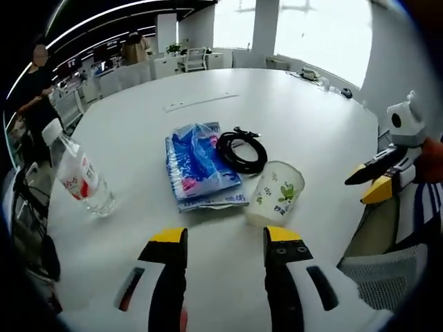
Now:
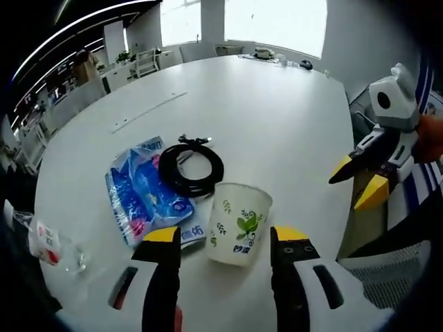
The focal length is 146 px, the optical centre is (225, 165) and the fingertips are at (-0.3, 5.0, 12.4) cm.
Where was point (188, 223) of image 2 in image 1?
[233, 191]
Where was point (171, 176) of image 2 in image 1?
[226, 153]
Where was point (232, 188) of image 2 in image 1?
[280, 165]
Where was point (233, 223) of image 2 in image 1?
[277, 189]
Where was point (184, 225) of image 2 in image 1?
[230, 192]
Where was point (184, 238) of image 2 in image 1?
[229, 200]
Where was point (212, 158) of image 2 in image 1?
[259, 149]
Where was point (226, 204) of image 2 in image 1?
[274, 175]
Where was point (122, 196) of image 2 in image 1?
[179, 158]
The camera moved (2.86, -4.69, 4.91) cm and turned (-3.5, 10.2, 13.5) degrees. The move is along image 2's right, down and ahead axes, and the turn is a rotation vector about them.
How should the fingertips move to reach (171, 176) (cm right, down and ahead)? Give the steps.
In image 1: (226, 153)
Lens distortion: small
With the camera's turn undone = (226, 153) rotated by (3.5, -10.2, -13.5) degrees = (196, 147)
Disparity in y = 147 - 176 = -29 px
Pixels from centre = 147 - 165 = -18 px
Depth = (focal length × move down - pixels from centre × move ahead) / disparity = (146 × (-4.69) - (-18) × 4.91) / (-29) = (-684.74 - (-88.38)) / (-29) = -596.36 / (-29) = 20.6 cm
Right of the camera ≈ -8.0 cm
Down from the camera ≈ 1.7 cm
From the fingertips = (right, down, depth) - fingertips = (-8.0, 1.7, 20.6) - (-0.3, 5.0, 12.4) = (-7.7, -3.3, 8.2) cm
If I closed now, would that point be between the fingertips? no
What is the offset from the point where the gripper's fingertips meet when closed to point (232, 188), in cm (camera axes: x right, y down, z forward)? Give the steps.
In image 1: (280, 165)
Lens distortion: small
With the camera's turn undone = (280, 165) rotated by (3.5, -10.2, -13.5) degrees = (250, 147)
Disparity in y = 147 - 188 = -41 px
Pixels from centre = 147 - 165 = -18 px
Depth = (focal length × move down - pixels from centre × move ahead) / disparity = (146 × (-4.69) - (-18) × 4.91) / (-41) = (-684.74 - (-88.38)) / (-41) = -596.36 / (-41) = 14.5 cm
Right of the camera = (x - centre x) × depth / focal length = (232 - 225) × 14.5 / 146 = 0.7 cm
Down from the camera = (y - centre y) × depth / focal length = (188 - 165) × 14.5 / 146 = 2.3 cm
From the fingertips = (right, down, depth) - fingertips = (0.7, 2.3, 14.5) - (-0.3, 5.0, 12.4) = (1.0, -2.7, 2.1) cm
If I closed now, would that point be between the fingertips? no
